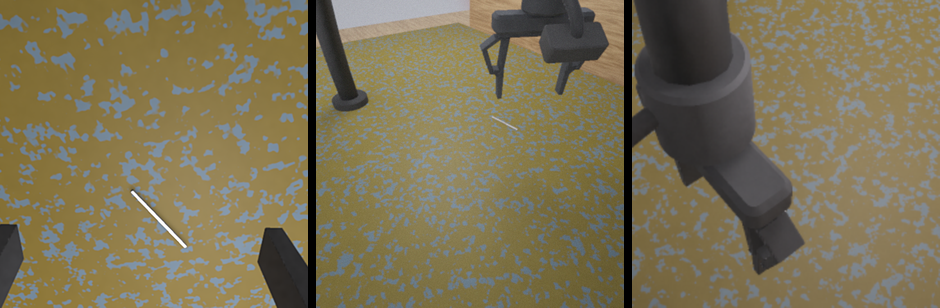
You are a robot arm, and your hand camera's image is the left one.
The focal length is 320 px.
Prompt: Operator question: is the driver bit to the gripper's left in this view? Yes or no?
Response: No

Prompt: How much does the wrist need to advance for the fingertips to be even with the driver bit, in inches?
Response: Roughly 4.7 inches

